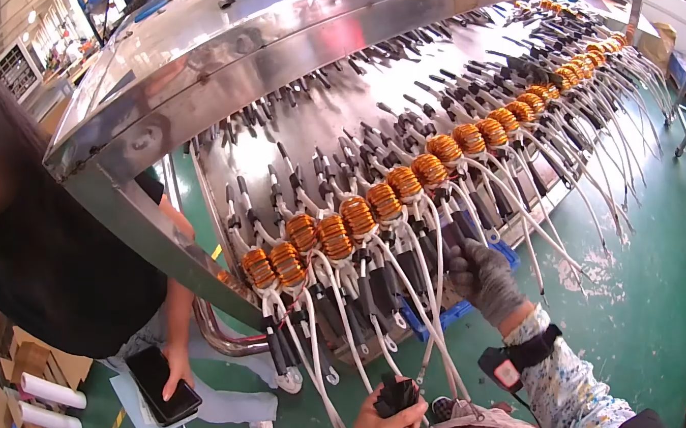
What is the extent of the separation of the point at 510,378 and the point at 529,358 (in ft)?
0.11

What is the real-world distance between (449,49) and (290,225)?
0.76 metres

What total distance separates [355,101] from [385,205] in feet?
1.44

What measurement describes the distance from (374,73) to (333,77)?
14.1 centimetres

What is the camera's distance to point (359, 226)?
1.549 feet

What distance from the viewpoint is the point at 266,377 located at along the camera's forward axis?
3.930 ft

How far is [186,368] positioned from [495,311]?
0.48 m

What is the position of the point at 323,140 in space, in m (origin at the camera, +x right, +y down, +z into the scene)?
(-0.046, -0.169, 0.707)

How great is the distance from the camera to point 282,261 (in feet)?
1.49

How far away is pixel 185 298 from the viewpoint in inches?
19.52

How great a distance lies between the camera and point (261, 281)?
0.45 m

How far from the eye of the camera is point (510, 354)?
30.5 centimetres

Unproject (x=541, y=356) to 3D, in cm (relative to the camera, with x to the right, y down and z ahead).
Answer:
(23.1, 17.5, 28.7)

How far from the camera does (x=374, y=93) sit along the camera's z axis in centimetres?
81.2

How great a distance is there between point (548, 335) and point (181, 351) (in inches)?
21.51

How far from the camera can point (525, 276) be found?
4.226 ft

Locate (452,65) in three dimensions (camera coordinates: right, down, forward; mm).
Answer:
(318, -432, 798)

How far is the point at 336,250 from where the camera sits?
0.46 meters
